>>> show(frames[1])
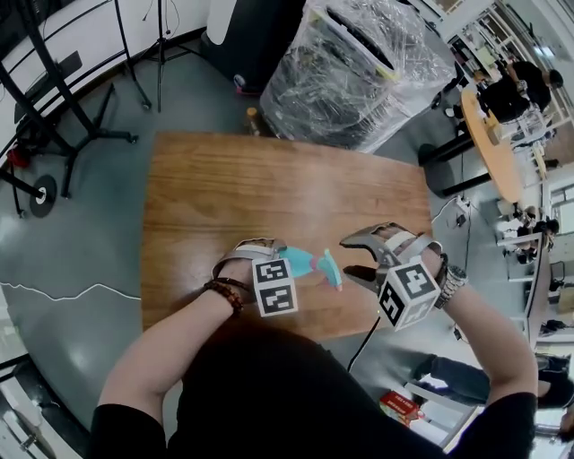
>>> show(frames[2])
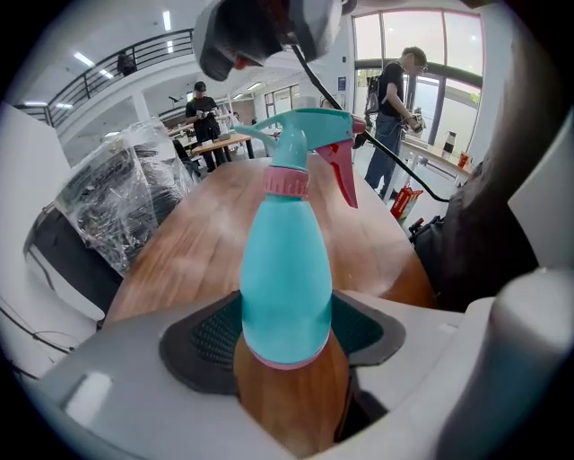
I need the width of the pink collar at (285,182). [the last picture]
0.015m

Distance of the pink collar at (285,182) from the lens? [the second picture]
0.072m

